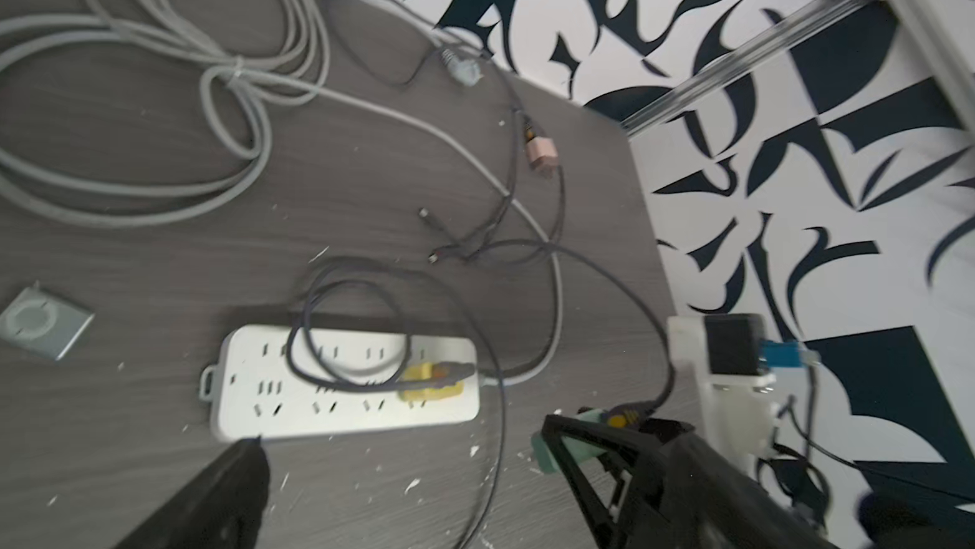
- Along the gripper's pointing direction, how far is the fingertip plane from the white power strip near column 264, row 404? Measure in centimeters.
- 15 cm along the approach axis.
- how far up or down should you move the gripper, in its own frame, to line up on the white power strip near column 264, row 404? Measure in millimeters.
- Move 155 mm down.
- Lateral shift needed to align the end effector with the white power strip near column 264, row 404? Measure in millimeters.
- Maybe 142 mm left.
